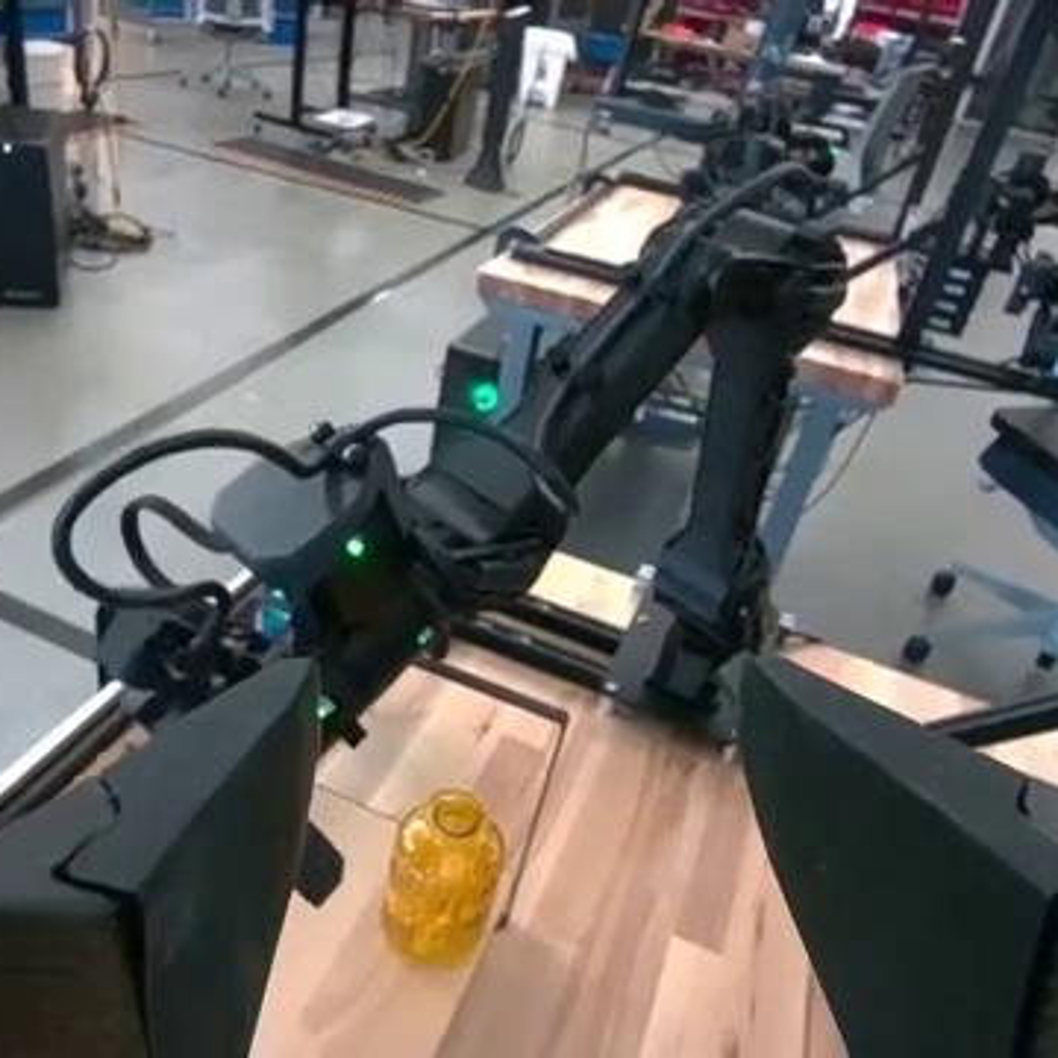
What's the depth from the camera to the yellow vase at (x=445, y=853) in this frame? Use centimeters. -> About 50.2 cm
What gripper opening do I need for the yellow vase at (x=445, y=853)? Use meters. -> About 0.057 m
